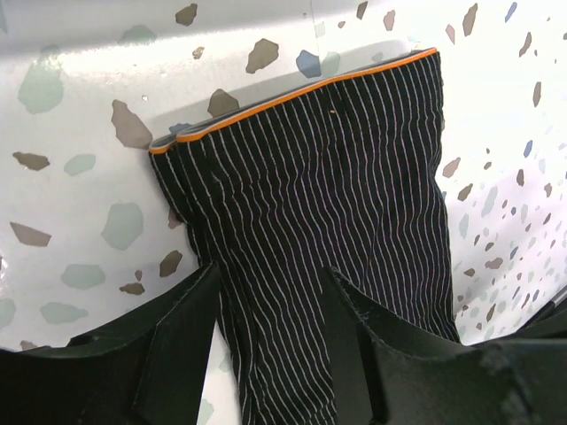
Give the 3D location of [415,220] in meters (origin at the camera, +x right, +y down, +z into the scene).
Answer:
(0.084, 0.003, 0.230)

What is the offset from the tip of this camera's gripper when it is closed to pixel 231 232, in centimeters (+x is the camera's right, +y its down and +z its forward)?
(-1.9, -1.6, 1.6)

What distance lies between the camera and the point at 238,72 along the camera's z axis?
152 mm

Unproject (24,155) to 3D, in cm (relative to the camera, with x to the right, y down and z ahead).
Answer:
(-9.4, -2.1, 12.1)

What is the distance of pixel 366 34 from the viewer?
0.595ft

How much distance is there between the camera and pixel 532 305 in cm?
40.1

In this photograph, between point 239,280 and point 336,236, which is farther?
point 336,236

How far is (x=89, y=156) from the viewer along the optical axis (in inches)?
5.16

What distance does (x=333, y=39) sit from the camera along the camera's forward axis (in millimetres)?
172

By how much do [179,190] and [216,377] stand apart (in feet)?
0.359

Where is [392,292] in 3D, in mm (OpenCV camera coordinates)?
(72, 54, 239)

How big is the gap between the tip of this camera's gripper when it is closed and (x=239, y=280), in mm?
32

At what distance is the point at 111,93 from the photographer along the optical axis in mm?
129

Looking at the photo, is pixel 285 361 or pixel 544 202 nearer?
pixel 285 361

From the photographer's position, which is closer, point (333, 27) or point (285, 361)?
point (333, 27)

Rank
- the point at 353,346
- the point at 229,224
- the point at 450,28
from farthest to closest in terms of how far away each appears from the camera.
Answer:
the point at 450,28
the point at 229,224
the point at 353,346

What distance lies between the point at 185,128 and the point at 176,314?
0.086 meters

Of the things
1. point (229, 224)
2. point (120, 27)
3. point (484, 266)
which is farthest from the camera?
point (484, 266)

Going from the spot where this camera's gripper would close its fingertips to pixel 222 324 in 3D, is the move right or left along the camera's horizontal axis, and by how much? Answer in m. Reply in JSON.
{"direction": "left", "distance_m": 0.026}

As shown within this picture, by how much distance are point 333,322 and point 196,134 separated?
0.092 meters

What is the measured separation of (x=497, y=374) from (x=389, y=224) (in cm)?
19.2

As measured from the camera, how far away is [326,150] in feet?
0.591

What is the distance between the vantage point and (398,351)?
0.062 m

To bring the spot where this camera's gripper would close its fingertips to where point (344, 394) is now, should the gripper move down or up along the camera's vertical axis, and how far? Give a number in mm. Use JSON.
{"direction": "down", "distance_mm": 24}

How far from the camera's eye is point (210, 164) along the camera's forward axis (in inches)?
5.85

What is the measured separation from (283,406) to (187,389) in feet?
0.444

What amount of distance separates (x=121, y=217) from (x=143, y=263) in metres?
0.023
